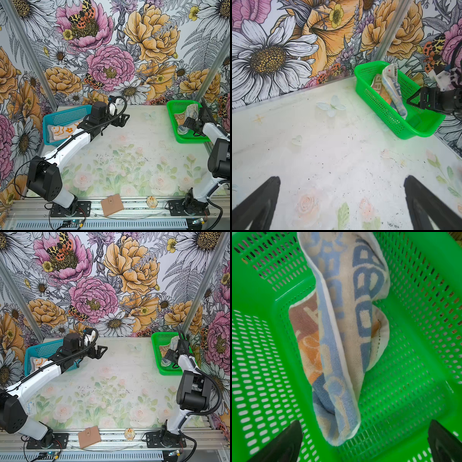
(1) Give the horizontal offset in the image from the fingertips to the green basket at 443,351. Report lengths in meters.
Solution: 0.103 metres to the right.
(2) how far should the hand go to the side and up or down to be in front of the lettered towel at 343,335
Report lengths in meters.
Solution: Go 0.022 metres to the left and 0.038 metres up.
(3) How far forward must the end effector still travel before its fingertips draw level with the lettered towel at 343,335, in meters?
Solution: About 0.078 metres.
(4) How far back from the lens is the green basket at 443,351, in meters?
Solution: Roughly 0.165 metres.
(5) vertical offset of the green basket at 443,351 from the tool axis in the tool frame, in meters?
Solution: Looks like 0.015 metres up.
